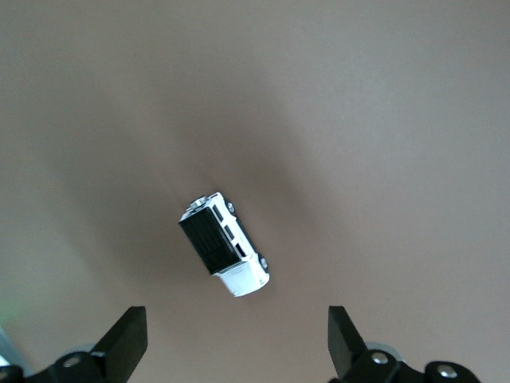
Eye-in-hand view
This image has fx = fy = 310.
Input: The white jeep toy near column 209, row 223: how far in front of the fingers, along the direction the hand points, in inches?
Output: 6.8in
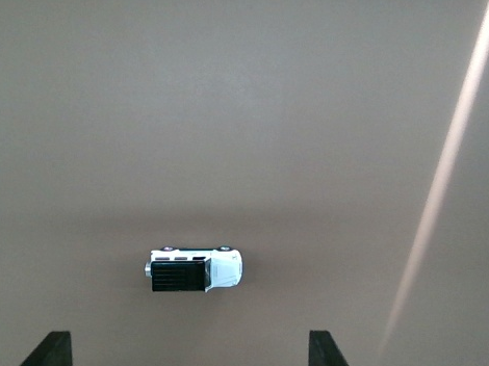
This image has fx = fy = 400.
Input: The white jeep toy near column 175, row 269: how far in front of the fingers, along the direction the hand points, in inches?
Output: 14.2in
